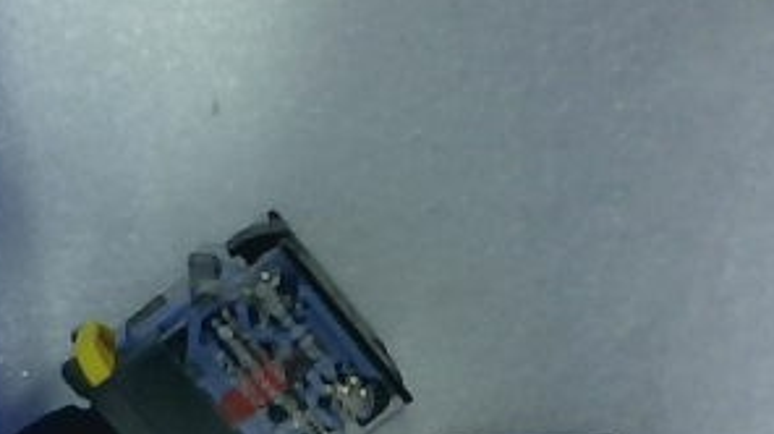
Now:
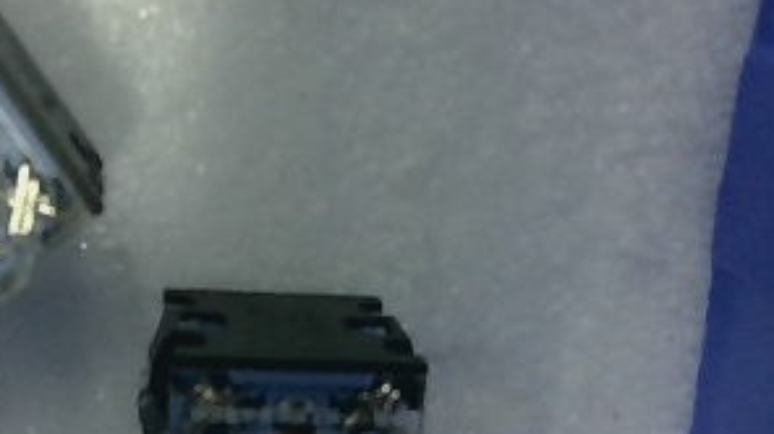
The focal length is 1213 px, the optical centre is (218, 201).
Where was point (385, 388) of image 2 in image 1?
out of view
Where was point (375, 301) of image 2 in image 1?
out of view
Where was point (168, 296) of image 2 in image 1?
out of view
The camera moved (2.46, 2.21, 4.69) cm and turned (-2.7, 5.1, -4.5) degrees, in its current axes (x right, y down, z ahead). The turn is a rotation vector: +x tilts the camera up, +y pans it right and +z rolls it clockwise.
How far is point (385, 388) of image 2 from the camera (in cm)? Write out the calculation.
In image 1: out of view, so can't triangulate
Depth ≈ 15.4 cm
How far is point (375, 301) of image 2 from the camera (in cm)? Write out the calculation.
In image 1: out of view, so can't triangulate
Depth ≈ 17.6 cm
